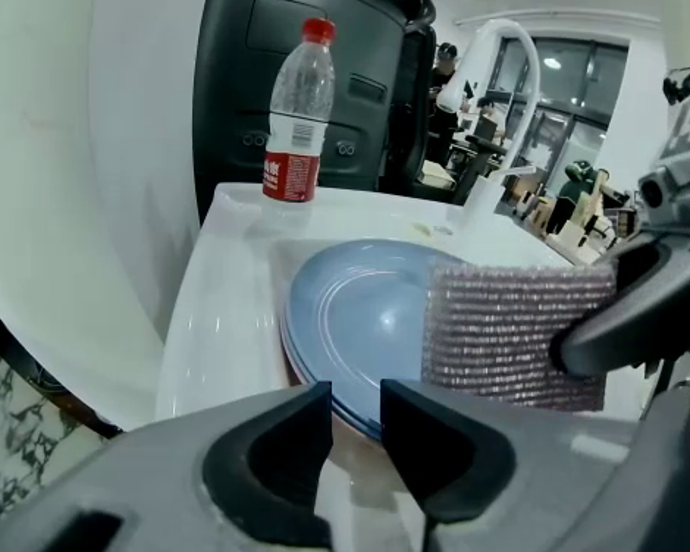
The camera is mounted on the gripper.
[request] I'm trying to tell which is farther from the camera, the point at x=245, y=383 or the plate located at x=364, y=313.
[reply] plate located at x=364, y=313
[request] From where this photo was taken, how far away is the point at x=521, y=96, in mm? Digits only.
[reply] 3614
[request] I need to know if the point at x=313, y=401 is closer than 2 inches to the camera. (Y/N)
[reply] N
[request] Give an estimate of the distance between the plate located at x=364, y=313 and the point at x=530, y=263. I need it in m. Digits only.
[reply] 0.396
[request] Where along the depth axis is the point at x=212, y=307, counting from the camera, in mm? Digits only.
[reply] 142
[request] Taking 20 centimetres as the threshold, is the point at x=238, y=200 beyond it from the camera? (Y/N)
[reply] Y
